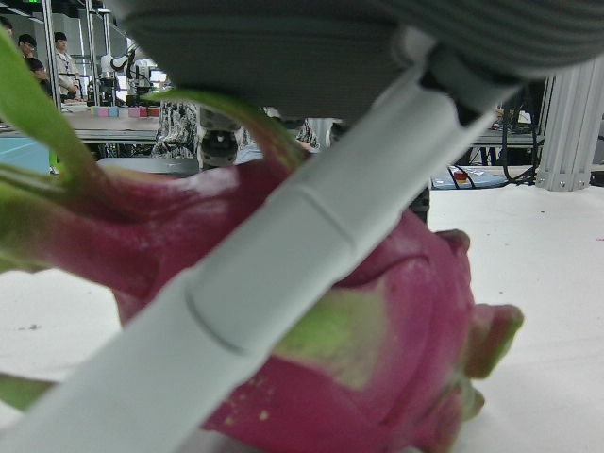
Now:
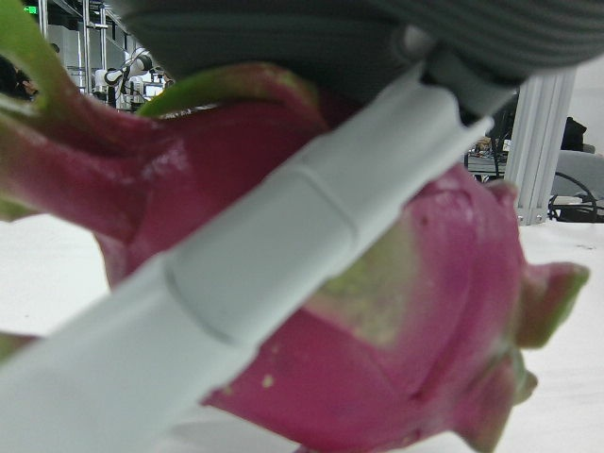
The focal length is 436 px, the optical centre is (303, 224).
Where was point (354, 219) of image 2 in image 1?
moved
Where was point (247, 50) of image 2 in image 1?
moved
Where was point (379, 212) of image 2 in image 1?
moved
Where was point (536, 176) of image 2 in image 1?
[578, 140]
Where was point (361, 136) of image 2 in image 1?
moved
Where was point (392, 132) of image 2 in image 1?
moved
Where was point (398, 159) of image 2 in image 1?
moved
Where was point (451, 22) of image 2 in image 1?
on the gripper
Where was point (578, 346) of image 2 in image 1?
out of view
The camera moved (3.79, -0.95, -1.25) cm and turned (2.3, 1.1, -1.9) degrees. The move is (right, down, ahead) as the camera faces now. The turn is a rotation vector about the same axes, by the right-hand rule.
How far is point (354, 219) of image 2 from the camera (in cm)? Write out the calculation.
In image 1: it moved, so can't triangulate
Estimated depth ≈ 7.0 cm
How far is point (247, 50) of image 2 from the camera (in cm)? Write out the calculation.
In image 1: it moved, so can't triangulate
Estimated depth ≈ 8.8 cm
